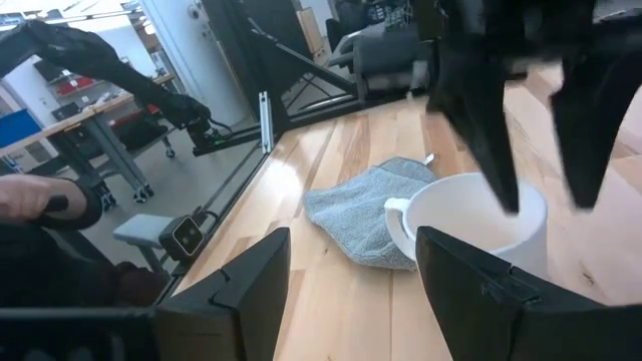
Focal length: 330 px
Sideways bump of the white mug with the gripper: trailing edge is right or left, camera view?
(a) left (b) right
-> (a) left
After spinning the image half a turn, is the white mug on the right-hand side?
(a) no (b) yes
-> (a) no
